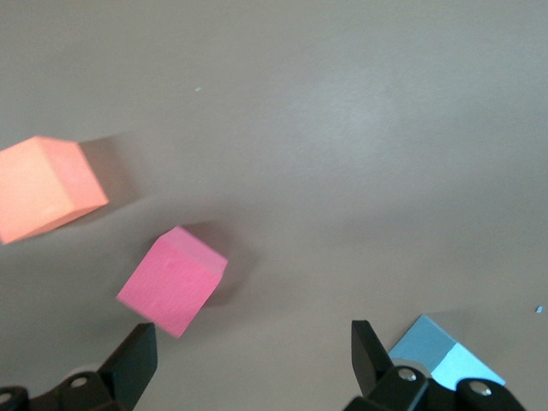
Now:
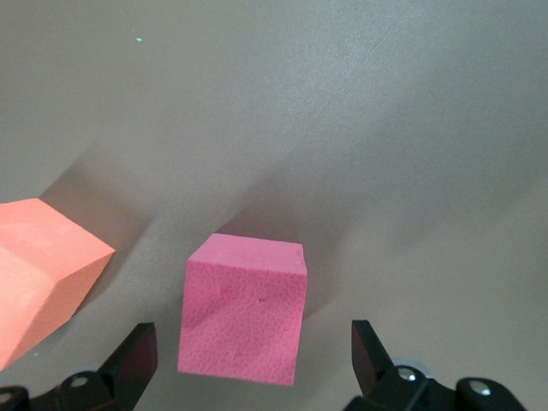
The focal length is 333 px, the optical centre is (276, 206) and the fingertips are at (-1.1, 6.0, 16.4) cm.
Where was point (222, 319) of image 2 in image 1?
[160, 280]
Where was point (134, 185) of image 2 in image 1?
[145, 170]
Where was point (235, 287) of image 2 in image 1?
[177, 265]
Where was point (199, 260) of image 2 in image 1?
[165, 240]
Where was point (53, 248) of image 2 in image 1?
[78, 185]
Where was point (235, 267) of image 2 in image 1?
[184, 255]
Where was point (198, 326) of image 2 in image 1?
[143, 277]
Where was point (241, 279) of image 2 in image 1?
[183, 263]
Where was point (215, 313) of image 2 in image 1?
[158, 275]
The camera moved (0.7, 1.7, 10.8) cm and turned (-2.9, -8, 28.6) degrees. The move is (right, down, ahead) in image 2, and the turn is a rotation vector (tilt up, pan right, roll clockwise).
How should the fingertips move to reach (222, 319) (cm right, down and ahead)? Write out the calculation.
Same point in image 1: (160, 280)
Lens distortion: small
Without the rotation = (160, 280) rotated by (2.9, 8, -28.6) degrees = (252, 295)
Shift in x = 252 - 222 = 30 px
Pixels from centre = 252 - 276 = -24 px
Depth = (focal length * move right - pixels from centre * move ahead) / shift = (333 * 0.7 - (-24) * 10.8) / 30 = (233.1 - (-259.2)) / 30 = 492.3 / 30 = 16.4 cm
Right of the camera = (x - centre x) * depth / focal length = (222 - 276) * 16.4 / 333 = -2.7 cm
Down from the camera = (y - centre y) * depth / focal length = (319 - 206) * 16.4 / 333 = 5.6 cm
Offset = (right, down, depth) - fingertips = (-2.7, 5.6, 16.4) - (-1.1, 6.0, 16.4) = (-1.6, -0.4, 0.0) cm
Between the fingers? yes
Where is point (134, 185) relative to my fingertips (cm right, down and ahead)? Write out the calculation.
Same point in image 1: (145, 170)
Lens distortion: small
Without the rotation = (145, 170) rotated by (2.9, 8, -28.6) degrees = (189, 209)
Shift in x = 189 - 134 = 55 px
Pixels from centre = 189 - 276 = -87 px
Depth = (focal length * move right - pixels from centre * move ahead) / shift = (333 * 0.7 - (-87) * 10.8) / 55 = (233.1 - (-939.6)) / 55 = 1172.7 / 55 = 21.3 cm
Right of the camera = (x - centre x) * depth / focal length = (134 - 276) * 21.3 / 333 = -9.1 cm
Down from the camera = (y - centre y) * depth / focal length = (185 - 206) * 21.3 / 333 = -1.3 cm
Offset = (right, down, depth) - fingertips = (-9.1, -1.3, 21.3) - (-1.1, 6.0, 16.4) = (-8.0, -7.3, 4.9) cm
Between the fingers? no
